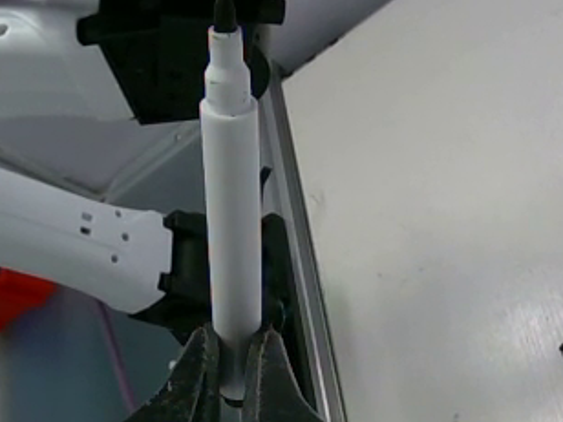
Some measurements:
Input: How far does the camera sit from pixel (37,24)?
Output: 28.8 centimetres
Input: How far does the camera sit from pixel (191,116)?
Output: 31.3 centimetres
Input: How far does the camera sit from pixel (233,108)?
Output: 11.3 centimetres
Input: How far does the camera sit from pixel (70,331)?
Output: 83.1 centimetres
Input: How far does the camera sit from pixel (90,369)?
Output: 77.8 centimetres
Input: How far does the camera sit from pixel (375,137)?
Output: 63.8 centimetres
